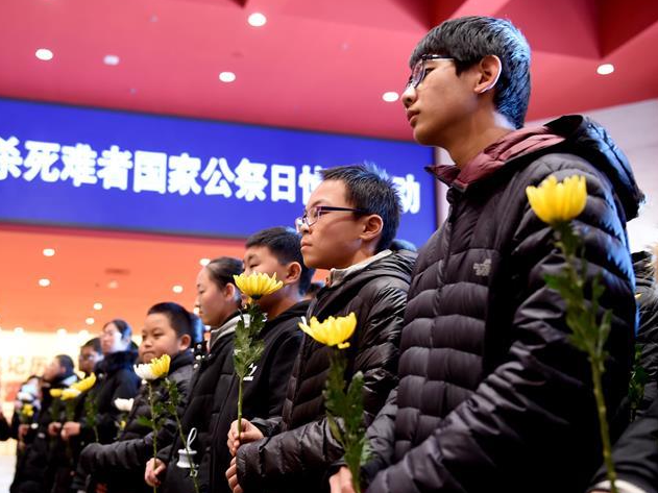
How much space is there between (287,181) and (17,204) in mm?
2127

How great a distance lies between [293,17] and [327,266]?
332 cm

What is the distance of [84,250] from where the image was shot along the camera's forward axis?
329 inches

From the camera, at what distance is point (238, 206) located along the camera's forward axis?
6.19 m

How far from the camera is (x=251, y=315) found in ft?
7.08

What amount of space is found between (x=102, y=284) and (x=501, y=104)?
9.62m

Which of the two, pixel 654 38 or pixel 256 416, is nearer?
pixel 256 416

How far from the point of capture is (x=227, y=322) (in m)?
3.04

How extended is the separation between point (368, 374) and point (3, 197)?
4681 millimetres

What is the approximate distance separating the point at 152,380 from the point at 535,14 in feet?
13.1

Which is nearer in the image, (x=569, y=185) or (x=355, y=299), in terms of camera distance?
(x=569, y=185)

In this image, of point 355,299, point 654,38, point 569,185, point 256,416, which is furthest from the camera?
point 654,38

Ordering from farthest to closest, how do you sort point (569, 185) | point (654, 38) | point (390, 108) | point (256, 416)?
point (390, 108) > point (654, 38) > point (256, 416) > point (569, 185)

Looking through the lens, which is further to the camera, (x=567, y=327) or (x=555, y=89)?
(x=555, y=89)

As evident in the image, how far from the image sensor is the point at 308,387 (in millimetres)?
2045

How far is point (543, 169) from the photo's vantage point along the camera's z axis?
142 cm

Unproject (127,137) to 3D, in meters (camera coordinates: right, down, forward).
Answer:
(-1.62, -0.88, 6.16)

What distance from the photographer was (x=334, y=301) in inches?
82.7

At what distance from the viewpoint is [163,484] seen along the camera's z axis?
9.87 feet

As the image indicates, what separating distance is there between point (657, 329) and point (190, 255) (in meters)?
7.09

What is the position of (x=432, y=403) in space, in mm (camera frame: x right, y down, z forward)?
(190, 291, 1441)

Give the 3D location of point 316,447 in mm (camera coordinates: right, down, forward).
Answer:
(-30, 474, 1819)

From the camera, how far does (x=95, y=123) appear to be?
20.1 feet
